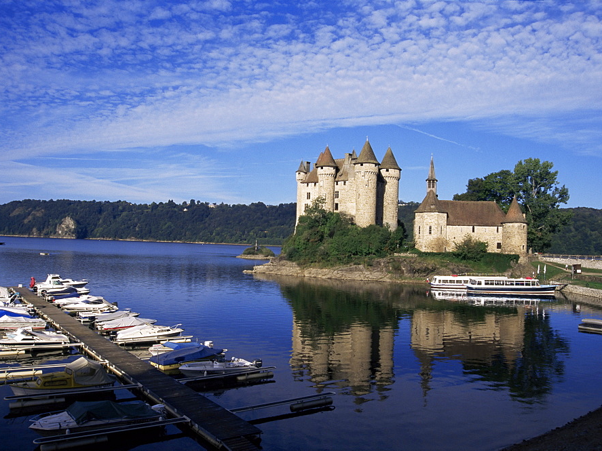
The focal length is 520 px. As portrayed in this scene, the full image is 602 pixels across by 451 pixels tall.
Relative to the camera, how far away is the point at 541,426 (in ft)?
58.1

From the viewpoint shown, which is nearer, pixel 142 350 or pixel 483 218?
pixel 142 350

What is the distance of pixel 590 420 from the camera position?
17192 mm

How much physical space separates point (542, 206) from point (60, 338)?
6532 centimetres

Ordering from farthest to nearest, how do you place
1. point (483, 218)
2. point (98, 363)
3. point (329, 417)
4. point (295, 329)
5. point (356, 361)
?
point (483, 218) > point (295, 329) > point (356, 361) > point (98, 363) > point (329, 417)

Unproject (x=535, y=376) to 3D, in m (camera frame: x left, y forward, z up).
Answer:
(-10.65, 23.89, -6.86)

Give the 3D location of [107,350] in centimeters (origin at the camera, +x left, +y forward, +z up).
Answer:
(948, 2559, -616)

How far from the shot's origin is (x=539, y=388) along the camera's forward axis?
72.2 ft

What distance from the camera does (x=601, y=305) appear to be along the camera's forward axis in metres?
47.7

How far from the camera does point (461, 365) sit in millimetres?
25603

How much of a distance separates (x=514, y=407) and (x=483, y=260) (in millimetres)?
50057

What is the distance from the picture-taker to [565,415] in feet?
61.5

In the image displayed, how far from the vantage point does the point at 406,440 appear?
16617 mm

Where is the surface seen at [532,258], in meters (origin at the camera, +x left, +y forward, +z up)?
(-30.77, 69.78, -4.43)

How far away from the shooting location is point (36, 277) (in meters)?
65.6

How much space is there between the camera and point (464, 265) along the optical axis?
66.6m

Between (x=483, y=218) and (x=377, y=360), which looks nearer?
(x=377, y=360)

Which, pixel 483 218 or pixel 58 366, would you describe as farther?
pixel 483 218

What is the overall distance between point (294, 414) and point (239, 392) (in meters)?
3.46

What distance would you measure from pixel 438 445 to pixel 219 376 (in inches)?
378

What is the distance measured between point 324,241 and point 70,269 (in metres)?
38.8

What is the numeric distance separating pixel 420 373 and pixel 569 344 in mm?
12300

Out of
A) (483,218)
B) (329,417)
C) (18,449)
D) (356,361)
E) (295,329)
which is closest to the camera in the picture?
(18,449)
